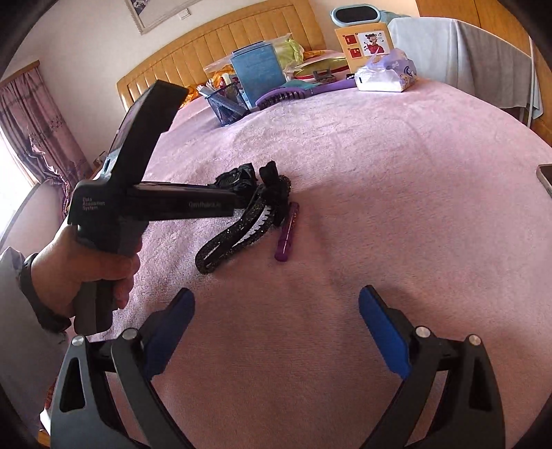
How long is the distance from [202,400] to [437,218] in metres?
0.201

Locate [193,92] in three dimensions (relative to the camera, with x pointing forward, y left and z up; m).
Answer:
(1.073, 0.546, 0.881)

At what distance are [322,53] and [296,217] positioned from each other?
4.127 ft

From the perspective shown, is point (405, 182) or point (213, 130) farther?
point (213, 130)

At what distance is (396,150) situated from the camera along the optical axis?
0.184 metres

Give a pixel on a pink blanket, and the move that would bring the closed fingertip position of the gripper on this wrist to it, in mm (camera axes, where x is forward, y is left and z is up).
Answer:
(362, 165), offset (59, -80, 99)

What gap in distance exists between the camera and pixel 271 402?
0.086 meters

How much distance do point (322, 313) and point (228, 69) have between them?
4.809 ft

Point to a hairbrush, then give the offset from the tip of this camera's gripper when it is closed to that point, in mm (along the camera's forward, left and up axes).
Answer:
(304, 91), offset (265, -56, 342)

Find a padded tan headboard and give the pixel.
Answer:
(221,45)

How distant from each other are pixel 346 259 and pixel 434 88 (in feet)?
1.381

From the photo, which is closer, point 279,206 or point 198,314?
point 198,314

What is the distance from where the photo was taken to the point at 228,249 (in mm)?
169

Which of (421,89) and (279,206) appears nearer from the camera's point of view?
(279,206)

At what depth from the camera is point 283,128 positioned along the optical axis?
31.0 centimetres

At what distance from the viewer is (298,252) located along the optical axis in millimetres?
153

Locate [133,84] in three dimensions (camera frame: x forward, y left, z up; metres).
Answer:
(1.192, 1.280, 1.280)

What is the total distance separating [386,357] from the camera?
0.233 feet

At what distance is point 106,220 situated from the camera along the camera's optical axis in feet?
0.321

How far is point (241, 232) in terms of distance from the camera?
17.0cm
